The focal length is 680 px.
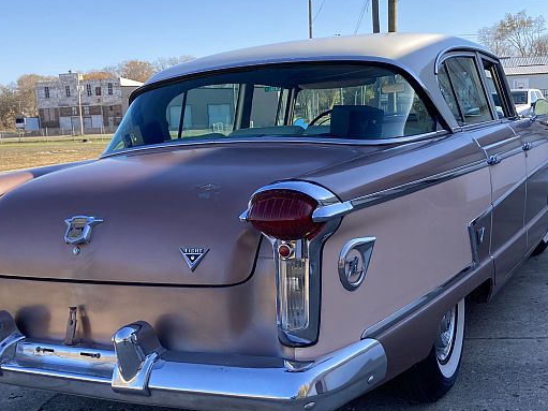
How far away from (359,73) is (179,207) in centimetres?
139

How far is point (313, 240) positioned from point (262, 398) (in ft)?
1.78

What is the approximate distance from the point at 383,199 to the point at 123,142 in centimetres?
185

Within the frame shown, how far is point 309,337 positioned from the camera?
2.26 m

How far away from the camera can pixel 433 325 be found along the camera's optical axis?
114 inches

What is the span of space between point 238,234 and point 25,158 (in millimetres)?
32811

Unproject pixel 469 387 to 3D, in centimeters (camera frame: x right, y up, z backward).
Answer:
(100, -94, -344)

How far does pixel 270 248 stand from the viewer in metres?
2.34

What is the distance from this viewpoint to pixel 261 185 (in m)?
2.54

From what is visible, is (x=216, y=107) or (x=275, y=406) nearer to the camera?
(x=275, y=406)

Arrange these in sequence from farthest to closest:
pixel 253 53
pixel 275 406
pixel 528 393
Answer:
pixel 253 53, pixel 528 393, pixel 275 406

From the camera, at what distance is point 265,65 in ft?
12.1

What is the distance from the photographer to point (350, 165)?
261 centimetres

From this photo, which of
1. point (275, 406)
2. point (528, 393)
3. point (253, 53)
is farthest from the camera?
point (253, 53)

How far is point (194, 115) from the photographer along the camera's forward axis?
3821 mm

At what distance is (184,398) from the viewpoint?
230 cm

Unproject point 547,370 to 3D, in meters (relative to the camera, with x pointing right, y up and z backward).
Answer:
(1.47, -0.89, -3.60)

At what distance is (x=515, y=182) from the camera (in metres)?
4.24

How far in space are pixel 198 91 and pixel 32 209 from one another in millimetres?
1369

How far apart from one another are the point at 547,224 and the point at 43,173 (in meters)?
4.00

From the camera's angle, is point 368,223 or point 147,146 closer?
point 368,223

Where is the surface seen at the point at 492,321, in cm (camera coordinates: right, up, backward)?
(147, -78, -451)

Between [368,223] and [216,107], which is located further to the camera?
[216,107]
